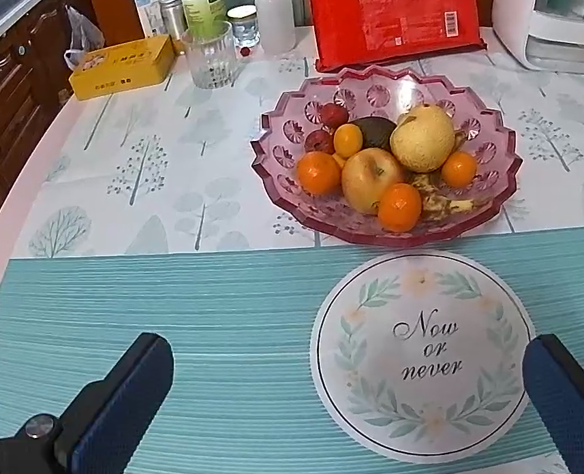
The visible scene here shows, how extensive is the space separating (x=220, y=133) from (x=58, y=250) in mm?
266

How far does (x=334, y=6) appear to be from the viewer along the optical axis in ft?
1.759

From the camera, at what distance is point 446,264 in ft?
1.283

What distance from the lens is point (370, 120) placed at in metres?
0.447

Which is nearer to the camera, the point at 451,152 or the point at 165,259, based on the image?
the point at 451,152

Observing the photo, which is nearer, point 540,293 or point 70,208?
point 540,293

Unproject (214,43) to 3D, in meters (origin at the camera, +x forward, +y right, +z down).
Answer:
(0.567, -0.121, -0.283)

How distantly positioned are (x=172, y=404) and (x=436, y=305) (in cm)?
25.6

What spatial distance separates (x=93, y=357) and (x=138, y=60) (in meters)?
0.491

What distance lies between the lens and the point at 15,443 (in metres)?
0.066

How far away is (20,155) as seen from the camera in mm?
1359

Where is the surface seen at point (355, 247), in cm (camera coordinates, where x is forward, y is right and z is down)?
(41.7, 6.3, 1.1)

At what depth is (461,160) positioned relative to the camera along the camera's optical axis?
392mm

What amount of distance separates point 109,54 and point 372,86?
49.7cm

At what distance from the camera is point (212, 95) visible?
0.615 metres

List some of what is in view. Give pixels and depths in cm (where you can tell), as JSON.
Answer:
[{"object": "pink glass bowl", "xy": [496, 180]}, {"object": "round fruits", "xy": [386, 169], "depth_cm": 40.2}]

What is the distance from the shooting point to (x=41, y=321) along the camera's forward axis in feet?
1.331

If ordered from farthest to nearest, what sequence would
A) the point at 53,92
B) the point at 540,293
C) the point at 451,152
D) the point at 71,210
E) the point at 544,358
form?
the point at 53,92 > the point at 71,210 > the point at 451,152 > the point at 540,293 > the point at 544,358
